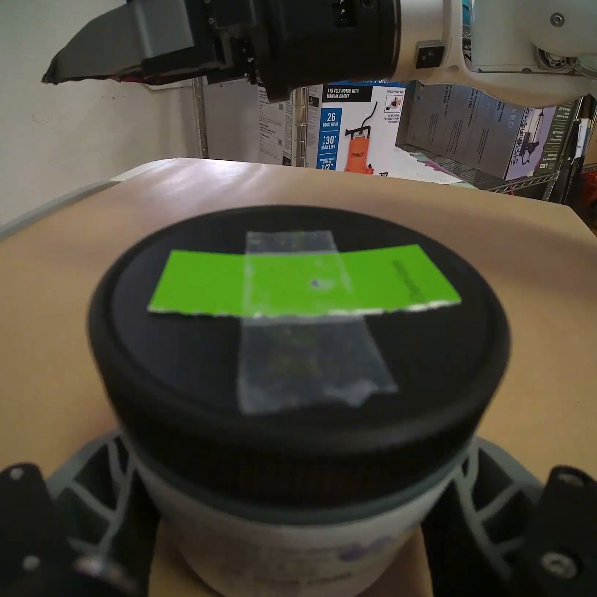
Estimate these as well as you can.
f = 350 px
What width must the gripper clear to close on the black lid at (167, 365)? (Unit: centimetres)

I'd estimate 6.5 cm.

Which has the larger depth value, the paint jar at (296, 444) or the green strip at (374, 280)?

The green strip, by depth.

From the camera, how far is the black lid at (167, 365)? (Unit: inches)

I'd say 2.0 in.

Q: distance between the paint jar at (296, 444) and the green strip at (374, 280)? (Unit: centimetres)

Approximately 3.7 cm.

